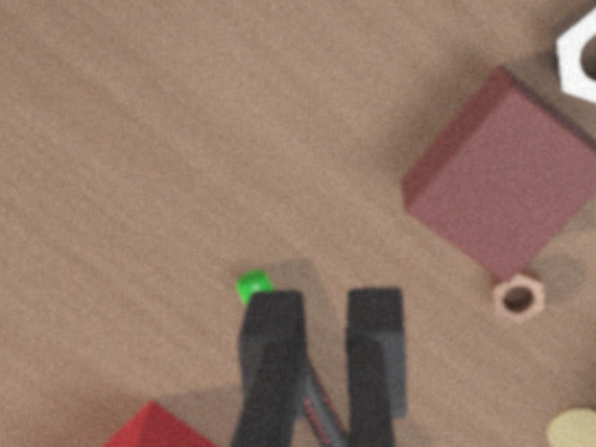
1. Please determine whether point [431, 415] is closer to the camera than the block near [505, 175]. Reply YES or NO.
NO
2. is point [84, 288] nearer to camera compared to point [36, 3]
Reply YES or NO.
NO
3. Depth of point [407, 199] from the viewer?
26.1 cm
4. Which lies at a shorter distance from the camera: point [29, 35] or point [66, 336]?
Point [29, 35]
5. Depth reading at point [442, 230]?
25.8 cm
